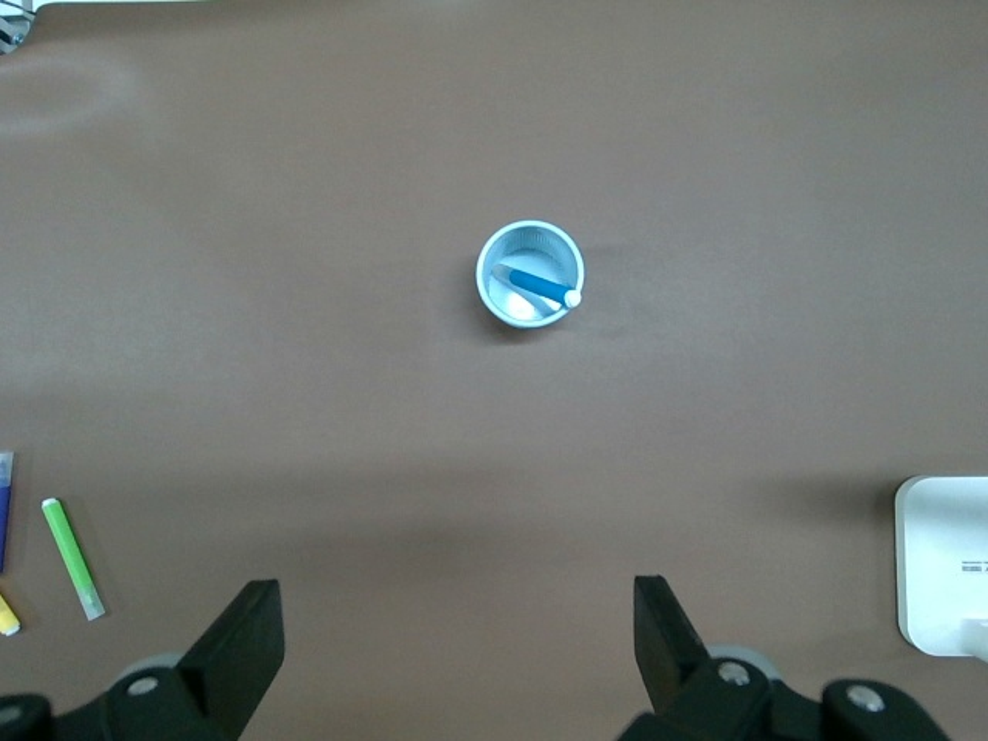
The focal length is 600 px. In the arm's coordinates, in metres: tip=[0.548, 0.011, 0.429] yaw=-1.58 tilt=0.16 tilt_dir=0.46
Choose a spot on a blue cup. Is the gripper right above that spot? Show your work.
Blue cup: at (530, 275)
Spot straight below the gripper: (514, 442)
Error right in the image ≈ 0.019 m
Error up in the image ≈ 0.155 m
Image right, in the arm's axes = (cos(yaw), sin(yaw)) = (cos(-1.58), sin(-1.58)) = (-0.009, -1.000)
Image up, in the arm's axes = (-sin(yaw), cos(yaw)) = (1.000, -0.009)
Move = error right · image right + error up · image up = 0.019 · (-0.009, -1.000) + 0.155 · (1.000, -0.009) = (0.155, -0.020) m
New position = tip + move = (0.548, 0.011) + (0.155, -0.020) = (0.703, -0.009) m
Length of the move = √(0.155² + (-0.020)²) = 0.156 m
Lined up (within 0.02 m)? 0.156 ≥ 0.02, so no
